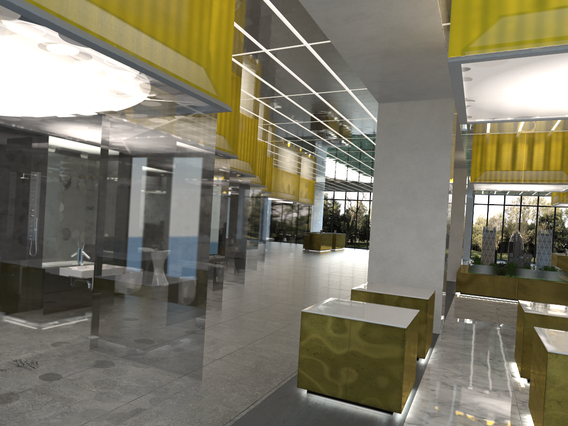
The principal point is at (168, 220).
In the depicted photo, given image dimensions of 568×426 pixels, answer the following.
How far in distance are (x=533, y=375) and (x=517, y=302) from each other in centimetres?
1334

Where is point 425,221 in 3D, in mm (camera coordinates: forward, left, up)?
(10968, -5948, -32)

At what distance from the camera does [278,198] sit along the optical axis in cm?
3203

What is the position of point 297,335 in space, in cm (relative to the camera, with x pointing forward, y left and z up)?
(980, -264, -238)

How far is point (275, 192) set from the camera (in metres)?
31.7

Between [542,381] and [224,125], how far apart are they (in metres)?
7.85

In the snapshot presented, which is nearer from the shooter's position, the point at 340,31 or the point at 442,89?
the point at 340,31

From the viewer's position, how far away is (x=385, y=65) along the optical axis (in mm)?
8819

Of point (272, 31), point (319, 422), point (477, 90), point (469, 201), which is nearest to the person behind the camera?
point (319, 422)

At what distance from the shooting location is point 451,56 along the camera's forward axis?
499 centimetres

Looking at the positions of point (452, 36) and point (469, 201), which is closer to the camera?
point (452, 36)

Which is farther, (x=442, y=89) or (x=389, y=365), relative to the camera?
(x=442, y=89)

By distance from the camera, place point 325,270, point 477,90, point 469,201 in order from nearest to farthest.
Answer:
1. point 477,90
2. point 325,270
3. point 469,201

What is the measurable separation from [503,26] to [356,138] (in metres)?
15.2

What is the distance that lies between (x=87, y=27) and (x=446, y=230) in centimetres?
1004

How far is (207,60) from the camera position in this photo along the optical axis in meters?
6.15

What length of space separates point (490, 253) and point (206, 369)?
16.9 meters

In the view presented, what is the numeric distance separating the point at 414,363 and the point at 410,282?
16.0 ft

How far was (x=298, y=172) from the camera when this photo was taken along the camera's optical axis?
33692 mm

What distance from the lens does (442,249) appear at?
1076 centimetres

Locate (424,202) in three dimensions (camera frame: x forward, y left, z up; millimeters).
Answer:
(10992, -5937, 419)

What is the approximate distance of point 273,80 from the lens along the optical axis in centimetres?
1203

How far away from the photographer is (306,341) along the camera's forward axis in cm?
636
